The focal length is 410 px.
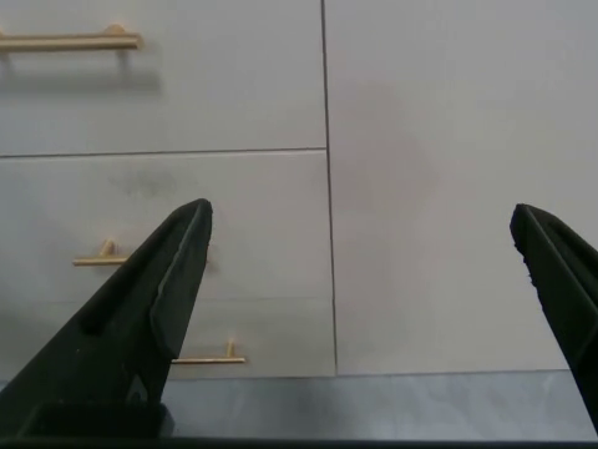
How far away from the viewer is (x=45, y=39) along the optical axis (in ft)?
0.96

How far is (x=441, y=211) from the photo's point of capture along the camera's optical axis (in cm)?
39.1

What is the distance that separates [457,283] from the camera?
47.3 cm

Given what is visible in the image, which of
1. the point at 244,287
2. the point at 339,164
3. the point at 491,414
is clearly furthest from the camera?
the point at 491,414

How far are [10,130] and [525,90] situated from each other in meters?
0.41

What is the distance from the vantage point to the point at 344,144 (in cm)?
34.6

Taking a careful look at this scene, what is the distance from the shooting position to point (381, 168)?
0.36 m

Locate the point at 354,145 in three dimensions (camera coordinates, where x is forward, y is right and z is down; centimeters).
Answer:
(34.6, 4.7, -6.7)

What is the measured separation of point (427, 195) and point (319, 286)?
0.18 meters

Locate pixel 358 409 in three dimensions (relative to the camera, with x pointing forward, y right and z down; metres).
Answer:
(0.730, 0.107, 0.334)

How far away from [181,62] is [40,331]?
476 mm

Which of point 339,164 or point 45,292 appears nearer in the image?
point 339,164

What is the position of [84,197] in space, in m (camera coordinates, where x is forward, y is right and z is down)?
(0.407, -0.204, -0.026)

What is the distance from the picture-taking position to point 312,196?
38.8 cm

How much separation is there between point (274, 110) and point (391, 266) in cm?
22.5

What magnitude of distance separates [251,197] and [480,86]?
8.67 inches

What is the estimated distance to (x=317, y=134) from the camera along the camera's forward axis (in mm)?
341

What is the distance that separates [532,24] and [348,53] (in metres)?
0.13

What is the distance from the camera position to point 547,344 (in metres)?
0.57

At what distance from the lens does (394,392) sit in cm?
73.9

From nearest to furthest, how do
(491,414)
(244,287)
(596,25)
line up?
1. (596,25)
2. (244,287)
3. (491,414)

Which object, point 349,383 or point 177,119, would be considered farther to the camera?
point 349,383

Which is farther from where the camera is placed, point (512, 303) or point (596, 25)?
point (512, 303)
